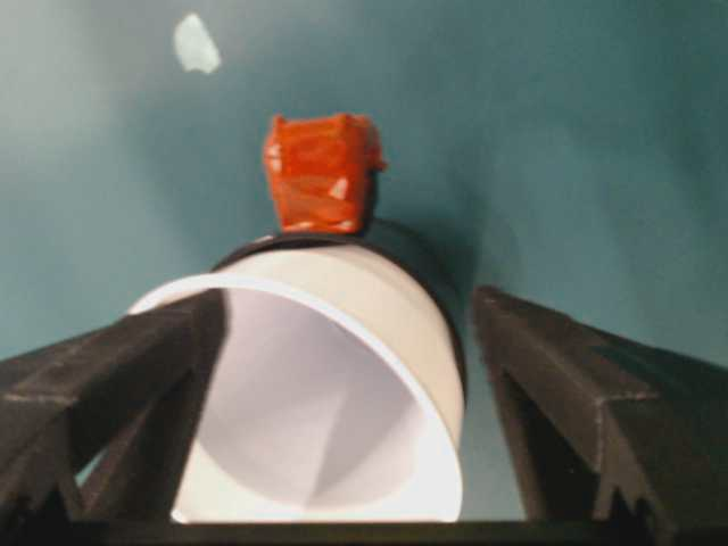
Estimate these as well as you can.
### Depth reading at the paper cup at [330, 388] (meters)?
about 0.195 metres

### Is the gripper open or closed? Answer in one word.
Open

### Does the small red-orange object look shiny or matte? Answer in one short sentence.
It looks shiny, with bright highlights on it.

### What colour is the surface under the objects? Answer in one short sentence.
The surface is a dark teal green.

